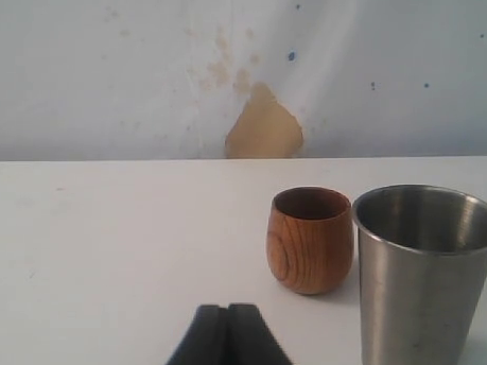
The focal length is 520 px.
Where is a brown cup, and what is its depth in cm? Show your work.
Pixel: (310, 239)
Opposite edges: (309, 187), (309, 294)
Size in the image = 294 − 187 = 107 px
Real size ≈ 9.1 cm
Distance = focal length × real size / size in the image = 520 × 9.1 / 107 = 44.2 cm
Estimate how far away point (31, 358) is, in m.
0.389
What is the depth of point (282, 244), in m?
0.420
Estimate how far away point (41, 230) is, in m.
0.559
